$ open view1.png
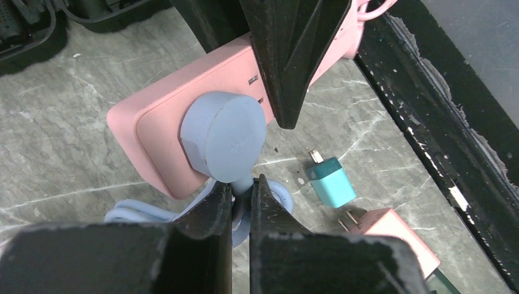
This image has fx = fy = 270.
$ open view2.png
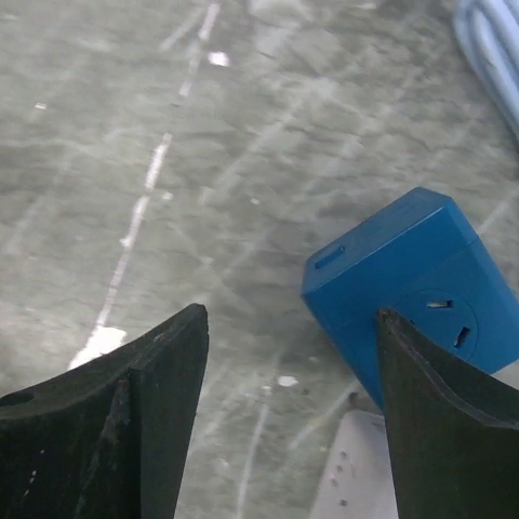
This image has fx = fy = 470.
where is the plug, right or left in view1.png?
right
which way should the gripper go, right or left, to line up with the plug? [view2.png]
right
